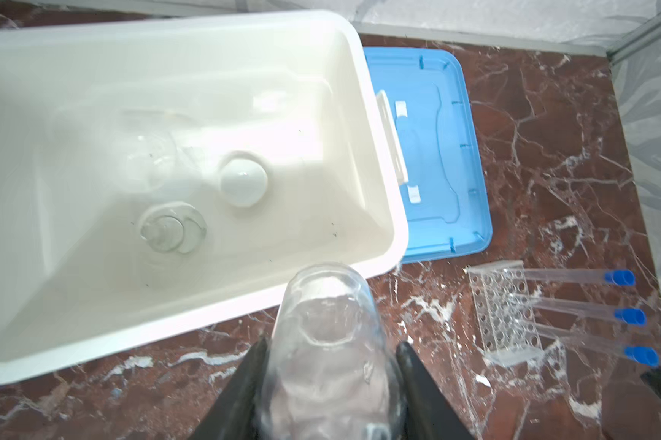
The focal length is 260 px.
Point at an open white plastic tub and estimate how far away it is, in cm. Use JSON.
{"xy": [381, 205], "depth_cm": 24.8}
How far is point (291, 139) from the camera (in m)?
0.40
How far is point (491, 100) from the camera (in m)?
0.48
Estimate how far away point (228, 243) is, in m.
0.36
